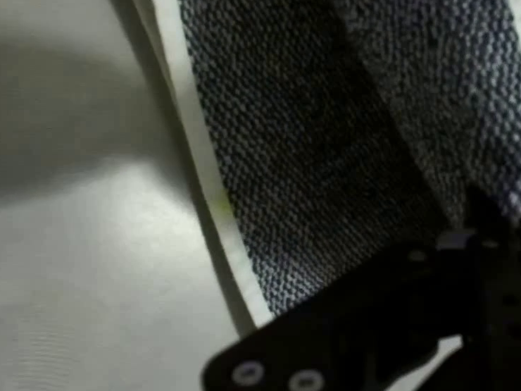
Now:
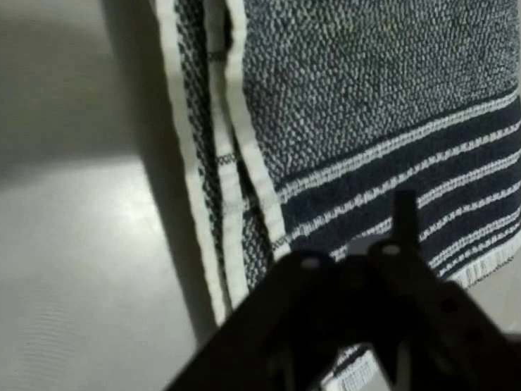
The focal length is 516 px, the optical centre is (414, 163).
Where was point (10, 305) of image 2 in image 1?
[7, 327]
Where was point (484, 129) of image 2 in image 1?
hidden
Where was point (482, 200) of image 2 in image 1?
hidden
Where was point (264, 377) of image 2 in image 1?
on the gripper
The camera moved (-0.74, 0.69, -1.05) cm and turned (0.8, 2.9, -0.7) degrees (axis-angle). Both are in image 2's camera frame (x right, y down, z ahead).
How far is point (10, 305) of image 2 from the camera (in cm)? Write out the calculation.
In image 1: (7, 327)
Lens distortion: small
Corrected for the turn = (7, 327) rotated by (-0.8, -2.9, 0.7) degrees = (-41, 337)
Shift in x = -41 - 10 = -51 px
Pixels from centre = -41 - 414 = -455 px
Depth = (focal length * move right - pixels from centre * move ahead) / shift = (516 * (-0.74) - (-455) * (-1.05)) / (-51) = (-381.84 - 477.75) / (-51) = -859.59 / (-51) = 16.9 cm
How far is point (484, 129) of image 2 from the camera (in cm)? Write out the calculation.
In image 1: hidden, so can't triangulate
Depth ~ 33.1 cm
